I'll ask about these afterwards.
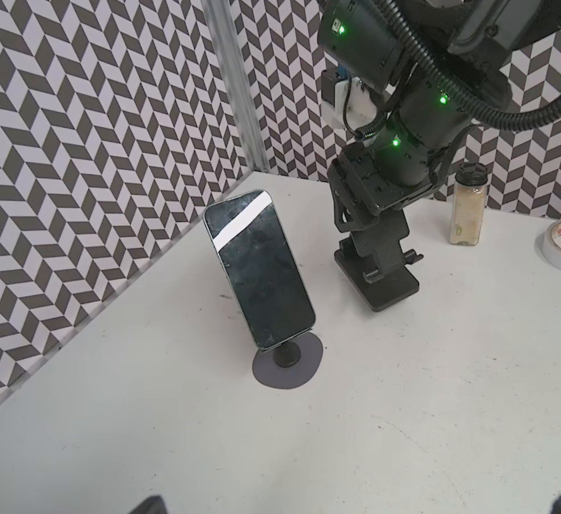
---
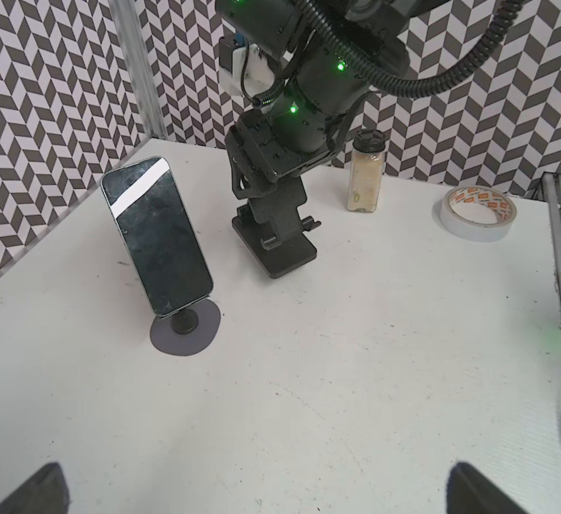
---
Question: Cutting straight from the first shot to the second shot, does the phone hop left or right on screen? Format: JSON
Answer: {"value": "left"}

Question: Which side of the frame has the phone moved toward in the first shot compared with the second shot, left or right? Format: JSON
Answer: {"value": "right"}

